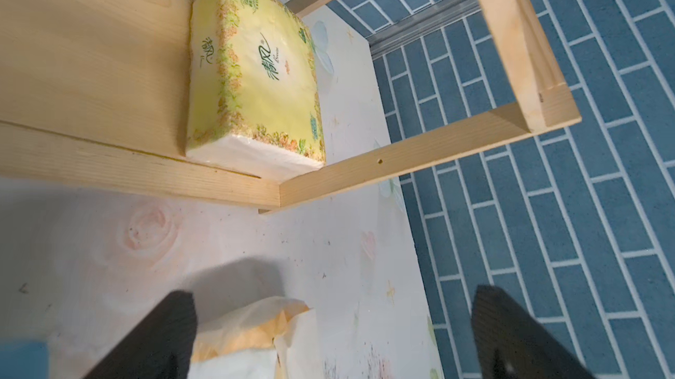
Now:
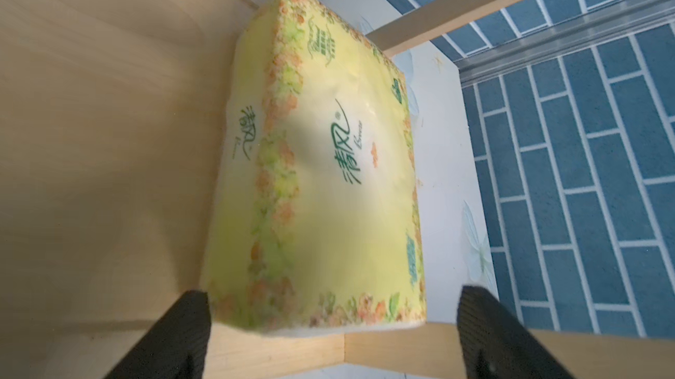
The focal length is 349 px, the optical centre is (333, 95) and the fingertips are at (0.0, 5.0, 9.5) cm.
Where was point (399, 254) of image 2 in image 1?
[305, 122]
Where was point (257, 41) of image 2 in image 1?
out of view
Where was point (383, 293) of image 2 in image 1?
[295, 136]
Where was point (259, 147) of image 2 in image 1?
[217, 54]
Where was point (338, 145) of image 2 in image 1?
[264, 58]
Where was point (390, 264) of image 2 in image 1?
[299, 124]
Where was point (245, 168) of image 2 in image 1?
[209, 68]
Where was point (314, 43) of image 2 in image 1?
out of view
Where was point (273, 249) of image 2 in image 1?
[230, 99]
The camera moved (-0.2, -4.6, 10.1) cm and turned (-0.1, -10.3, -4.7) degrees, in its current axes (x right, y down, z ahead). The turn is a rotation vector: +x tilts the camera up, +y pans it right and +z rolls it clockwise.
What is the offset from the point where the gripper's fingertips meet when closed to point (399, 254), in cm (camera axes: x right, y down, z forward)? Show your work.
Same point in image 1: (305, 122)
Lens distortion: small
With the camera's turn undone = (305, 122) rotated by (0.1, 10.3, 4.7) degrees = (366, 122)
Disparity in y = 122 - 254 = -132 px
Pixels from centre = 122 - 95 = 27 px
Depth = (focal length * move down - pixels from centre * move ahead) / disparity = (349 * (-4.6) - 27 * 10.1) / (-132) = (-1605.4 - 272.7) / (-132) = -1878.1 / (-132) = 14.2 cm
Right of the camera ≈ 2.7 cm
Down from the camera ≈ 6.0 cm
From the fingertips = (right, down, depth) - fingertips = (2.7, 6.0, 14.2) - (0.0, 5.0, 9.5) = (2.7, 1.0, 4.7) cm
Between the fingers? no
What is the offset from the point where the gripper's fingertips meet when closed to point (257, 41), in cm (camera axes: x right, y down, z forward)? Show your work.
Same point in image 1: out of view, so can't triangulate
Depth ≈ 15.1 cm
Right of the camera = (x - centre x) * depth / focal length = (257 - 333) * 15.1 / 349 = -3.3 cm
Down from the camera = (y - centre y) * depth / focal length = (41 - 95) * 15.1 / 349 = -2.3 cm
From the fingertips = (right, down, depth) - fingertips = (-3.3, -2.3, 15.1) - (0.0, 5.0, 9.5) = (-3.3, -7.3, 5.6) cm
Between the fingers? no
